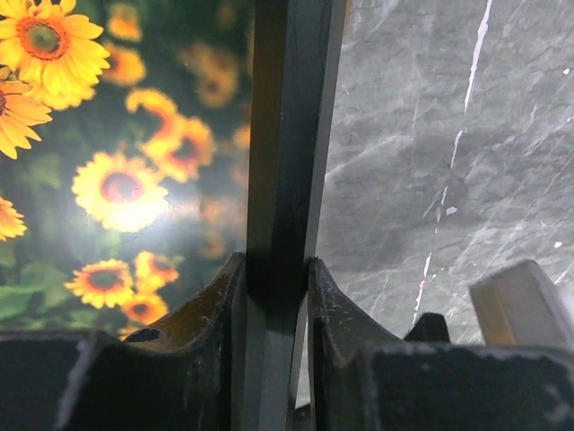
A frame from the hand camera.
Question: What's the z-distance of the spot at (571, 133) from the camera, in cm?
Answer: 28.1 centimetres

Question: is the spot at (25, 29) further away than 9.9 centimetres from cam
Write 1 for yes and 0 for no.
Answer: 1

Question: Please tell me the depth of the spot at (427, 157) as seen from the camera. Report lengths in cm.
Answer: 27.7 centimetres

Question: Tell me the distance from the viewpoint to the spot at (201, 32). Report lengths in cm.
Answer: 22.5 centimetres

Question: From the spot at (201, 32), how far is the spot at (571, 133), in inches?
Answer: 10.7 inches

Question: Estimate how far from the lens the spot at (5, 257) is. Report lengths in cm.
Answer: 27.3 centimetres

